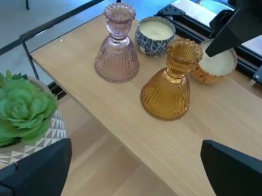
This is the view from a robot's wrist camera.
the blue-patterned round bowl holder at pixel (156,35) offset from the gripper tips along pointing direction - 0.243 meters
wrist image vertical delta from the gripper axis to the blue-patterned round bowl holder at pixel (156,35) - up: 0.060 meters
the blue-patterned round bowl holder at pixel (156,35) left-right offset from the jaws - right: 0.050 meters
